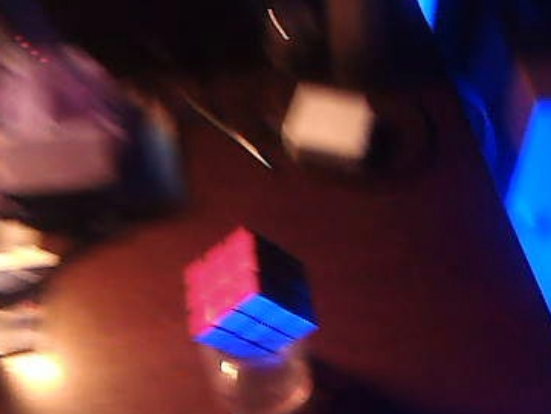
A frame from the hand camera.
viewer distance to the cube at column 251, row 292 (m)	0.438
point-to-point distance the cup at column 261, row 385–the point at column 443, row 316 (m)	0.183
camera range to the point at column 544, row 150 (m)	0.770
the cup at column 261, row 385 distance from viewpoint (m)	0.500
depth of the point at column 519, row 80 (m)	0.789
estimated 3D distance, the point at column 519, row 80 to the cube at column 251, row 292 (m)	0.505
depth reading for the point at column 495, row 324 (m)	0.584
